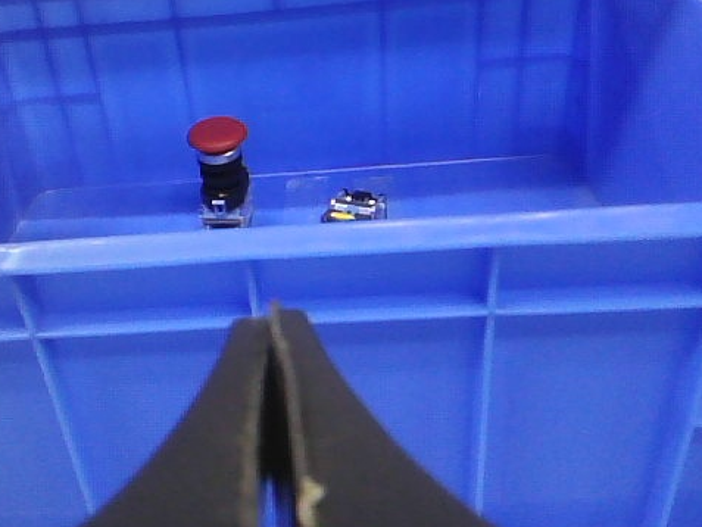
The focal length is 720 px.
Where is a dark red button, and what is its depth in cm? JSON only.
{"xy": [220, 134], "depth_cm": 44.8}
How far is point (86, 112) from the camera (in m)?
0.518
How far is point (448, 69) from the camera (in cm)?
49.2
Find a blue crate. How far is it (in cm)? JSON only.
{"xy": [13, 296], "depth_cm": 21.0}
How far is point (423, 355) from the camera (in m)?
0.218
